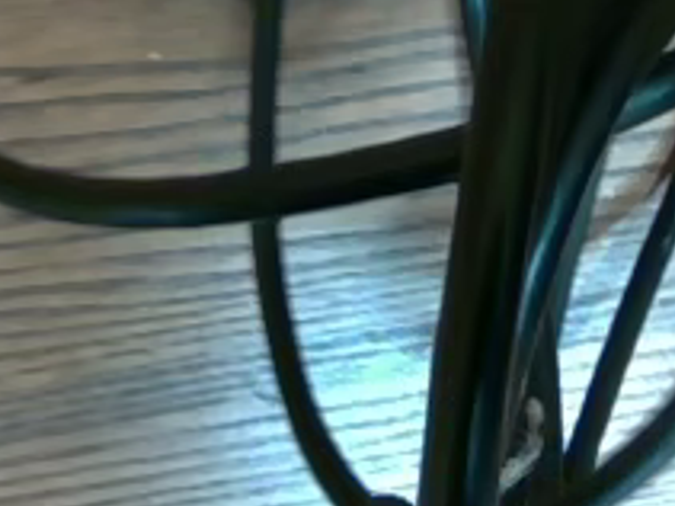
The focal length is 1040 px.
measured depth of the spot at pixel [292, 261] - 172 millimeters
the spot at pixel [49, 203] or the spot at pixel [23, 491] farther away - the spot at pixel [23, 491]
depth at the spot at pixel [286, 91] - 160 millimeters
the spot at pixel [94, 158] depth estimate - 164 millimeters
sensor-to-spot at pixel [33, 78] distance - 159 millimeters
viewer distance to the spot at pixel [119, 376] - 181 millimeters
